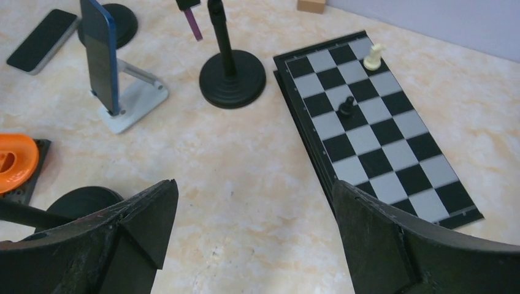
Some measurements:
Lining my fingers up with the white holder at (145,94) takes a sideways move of 188mm left.
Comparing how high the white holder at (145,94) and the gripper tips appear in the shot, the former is higher.
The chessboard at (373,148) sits 354mm from the camera.
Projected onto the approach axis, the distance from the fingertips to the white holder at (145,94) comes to 277mm.
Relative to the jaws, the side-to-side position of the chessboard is 155mm right.
